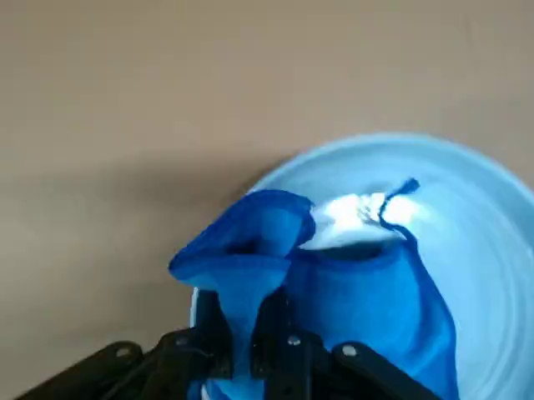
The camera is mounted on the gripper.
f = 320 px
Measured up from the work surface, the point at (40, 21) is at 0 mm.
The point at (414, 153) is 19 mm above the work surface.
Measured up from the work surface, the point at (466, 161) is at 22 mm.
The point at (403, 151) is 19 mm above the work surface.
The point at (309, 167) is 19 mm above the work surface.
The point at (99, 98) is 0 mm above the work surface.
